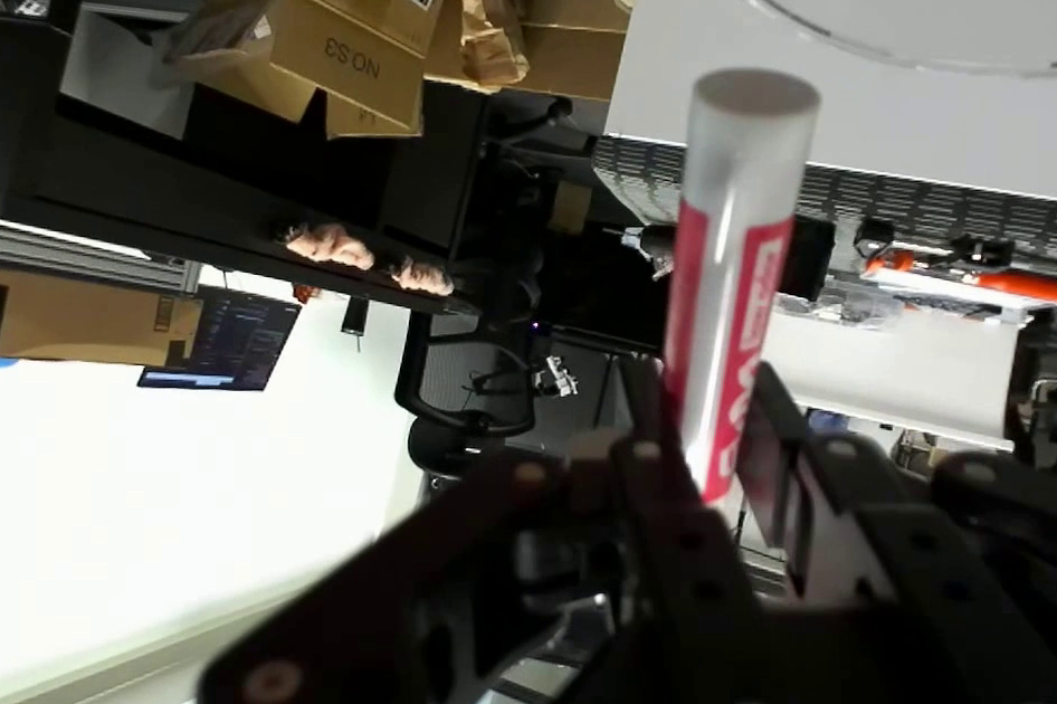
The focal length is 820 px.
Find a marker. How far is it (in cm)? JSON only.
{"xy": [732, 286], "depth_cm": 12.6}
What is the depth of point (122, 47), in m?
2.254
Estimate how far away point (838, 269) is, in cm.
90.5
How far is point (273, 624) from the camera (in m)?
0.091
